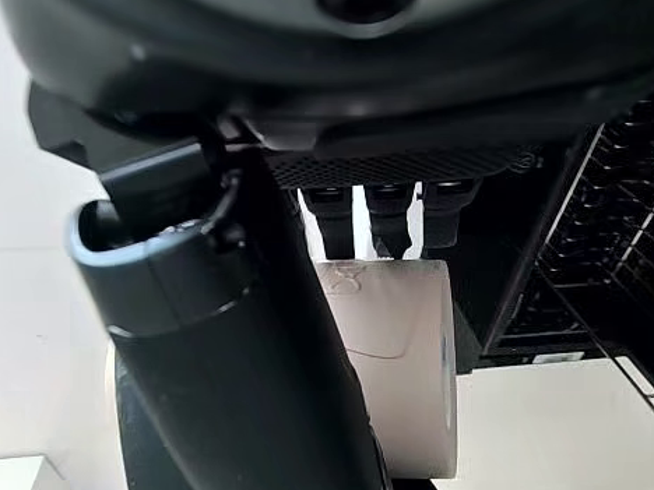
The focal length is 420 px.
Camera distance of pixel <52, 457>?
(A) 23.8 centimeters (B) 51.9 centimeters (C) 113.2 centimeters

(C) 113.2 centimeters

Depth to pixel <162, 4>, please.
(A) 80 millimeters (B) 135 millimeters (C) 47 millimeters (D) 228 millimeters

(C) 47 millimeters

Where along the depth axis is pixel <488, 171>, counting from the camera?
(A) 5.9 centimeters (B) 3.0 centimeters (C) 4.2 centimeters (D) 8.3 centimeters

(D) 8.3 centimeters

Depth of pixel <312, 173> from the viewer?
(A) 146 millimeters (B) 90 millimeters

(B) 90 millimeters

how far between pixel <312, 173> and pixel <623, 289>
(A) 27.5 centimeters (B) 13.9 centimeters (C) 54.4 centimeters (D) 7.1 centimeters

(C) 54.4 centimeters

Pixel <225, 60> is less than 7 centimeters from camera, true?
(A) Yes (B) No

(A) Yes

